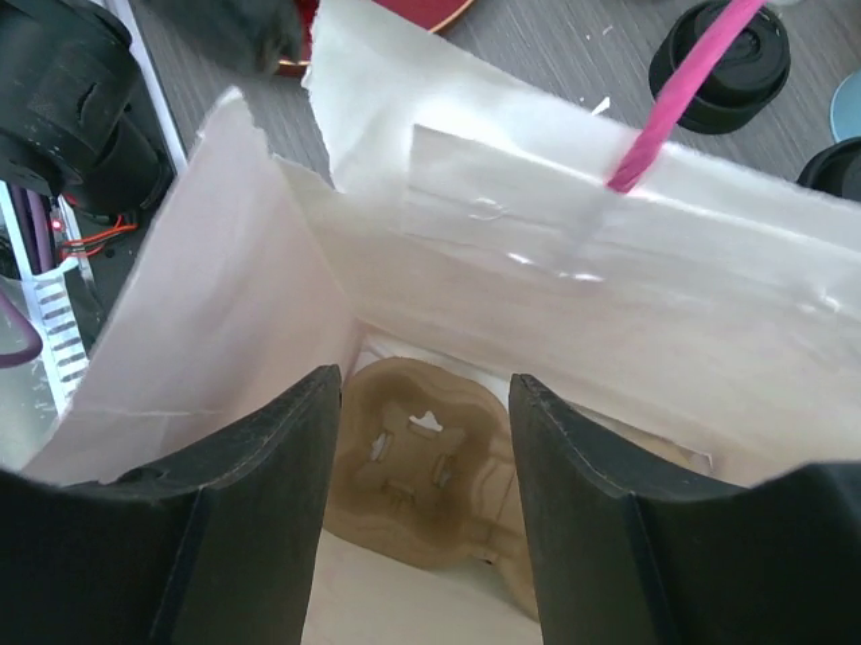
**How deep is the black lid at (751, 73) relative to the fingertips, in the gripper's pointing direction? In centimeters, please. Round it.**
28 cm or so.

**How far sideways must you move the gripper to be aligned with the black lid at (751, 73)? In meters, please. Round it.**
Estimate: 0.22 m right.

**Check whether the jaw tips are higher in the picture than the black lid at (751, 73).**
No.

